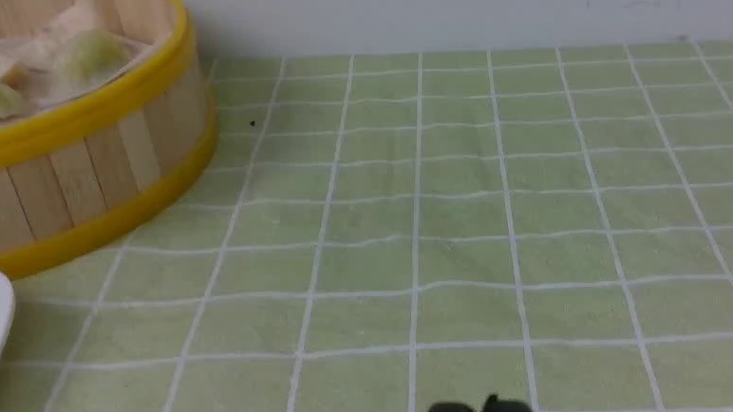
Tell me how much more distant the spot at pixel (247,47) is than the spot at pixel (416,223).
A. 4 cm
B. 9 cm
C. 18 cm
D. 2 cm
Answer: C
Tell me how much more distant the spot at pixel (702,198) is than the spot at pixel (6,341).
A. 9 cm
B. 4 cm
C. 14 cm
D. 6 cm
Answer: D
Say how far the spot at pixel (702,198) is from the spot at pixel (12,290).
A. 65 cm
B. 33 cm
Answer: B
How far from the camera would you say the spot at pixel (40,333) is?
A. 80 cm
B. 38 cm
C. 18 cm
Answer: B
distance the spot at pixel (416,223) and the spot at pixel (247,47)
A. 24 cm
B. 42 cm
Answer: A
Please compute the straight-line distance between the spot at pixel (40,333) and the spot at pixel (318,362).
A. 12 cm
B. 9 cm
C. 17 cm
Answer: A
